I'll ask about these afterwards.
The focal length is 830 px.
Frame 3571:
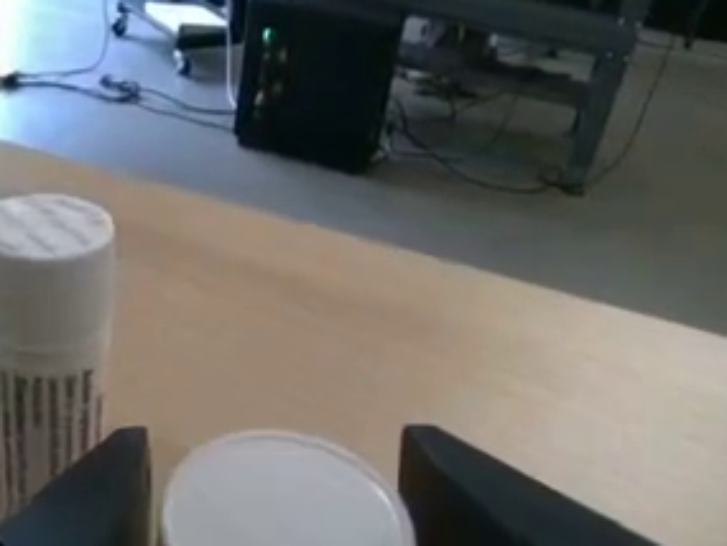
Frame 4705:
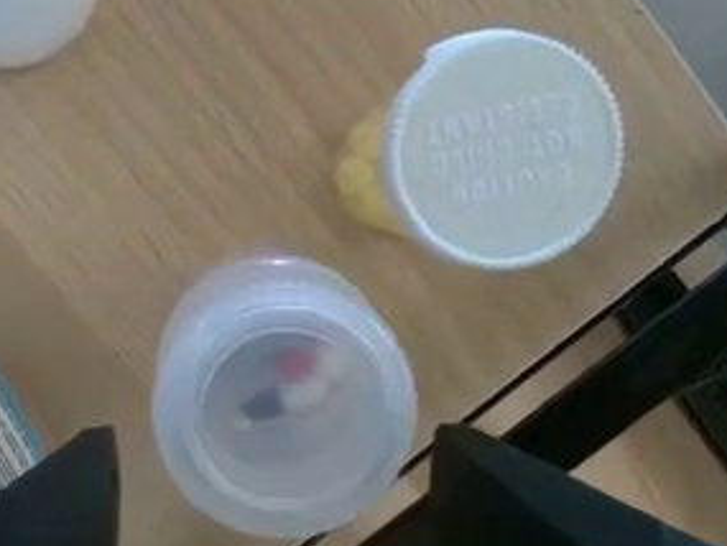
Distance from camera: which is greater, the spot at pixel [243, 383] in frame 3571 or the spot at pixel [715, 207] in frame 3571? The spot at pixel [715, 207] in frame 3571
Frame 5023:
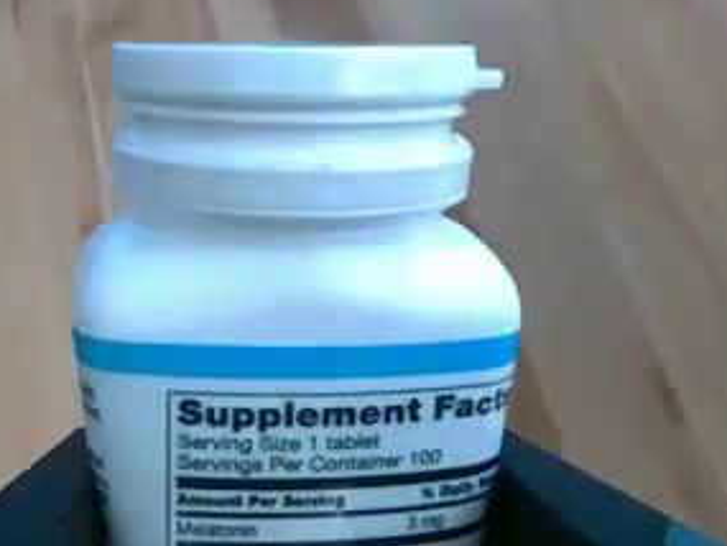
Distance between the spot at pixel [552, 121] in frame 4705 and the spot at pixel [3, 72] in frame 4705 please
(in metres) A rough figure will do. 0.1 metres
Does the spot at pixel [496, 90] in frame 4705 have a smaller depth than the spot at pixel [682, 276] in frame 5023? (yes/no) Yes
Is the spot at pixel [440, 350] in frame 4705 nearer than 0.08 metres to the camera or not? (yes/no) No
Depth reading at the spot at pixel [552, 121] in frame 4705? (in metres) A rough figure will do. 0.1 metres
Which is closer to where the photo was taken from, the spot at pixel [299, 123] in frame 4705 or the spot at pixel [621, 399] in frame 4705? The spot at pixel [621, 399] in frame 4705
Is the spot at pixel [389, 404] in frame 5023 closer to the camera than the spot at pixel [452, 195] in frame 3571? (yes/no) Yes
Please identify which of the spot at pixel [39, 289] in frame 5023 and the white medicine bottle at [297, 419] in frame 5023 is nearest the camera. The white medicine bottle at [297, 419] in frame 5023
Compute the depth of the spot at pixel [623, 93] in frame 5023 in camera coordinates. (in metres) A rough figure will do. 0.4 metres
